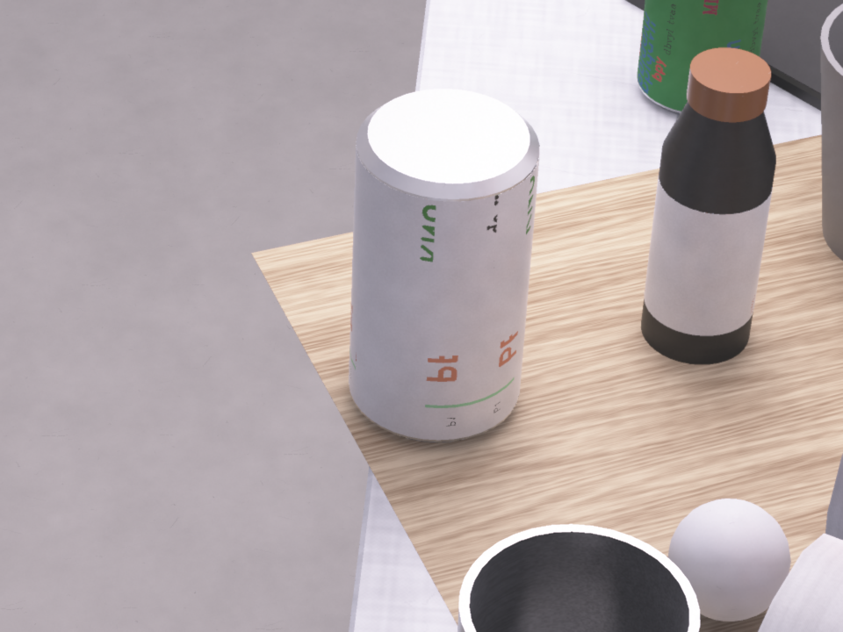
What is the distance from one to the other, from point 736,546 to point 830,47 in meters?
0.25

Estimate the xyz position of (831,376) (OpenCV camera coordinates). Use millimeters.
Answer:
(161, 24, 1046)

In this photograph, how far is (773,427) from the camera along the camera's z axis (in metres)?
1.02

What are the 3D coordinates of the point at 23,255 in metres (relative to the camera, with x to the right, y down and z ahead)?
(-0.327, -0.049, 2.181)

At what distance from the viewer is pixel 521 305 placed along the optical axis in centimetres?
98.3

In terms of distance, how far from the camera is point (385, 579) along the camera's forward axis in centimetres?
94.9

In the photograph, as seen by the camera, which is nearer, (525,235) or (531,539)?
(531,539)

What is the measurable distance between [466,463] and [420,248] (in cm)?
9.7

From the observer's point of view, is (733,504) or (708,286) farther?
(708,286)

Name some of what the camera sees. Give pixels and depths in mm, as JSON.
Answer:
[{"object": "bottle", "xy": [710, 212], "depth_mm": 1001}, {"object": "ball", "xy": [731, 558], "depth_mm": 912}]

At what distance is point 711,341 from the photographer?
104.0 centimetres

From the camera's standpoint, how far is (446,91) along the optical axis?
0.97 metres

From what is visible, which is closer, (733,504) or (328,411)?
(733,504)

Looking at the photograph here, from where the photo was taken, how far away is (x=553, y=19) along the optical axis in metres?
1.24

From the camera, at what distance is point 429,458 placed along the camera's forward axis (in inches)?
39.34

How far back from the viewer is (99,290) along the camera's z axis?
2.15m

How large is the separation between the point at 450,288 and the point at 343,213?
1.29 meters

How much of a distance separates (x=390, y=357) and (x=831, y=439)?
0.17 meters
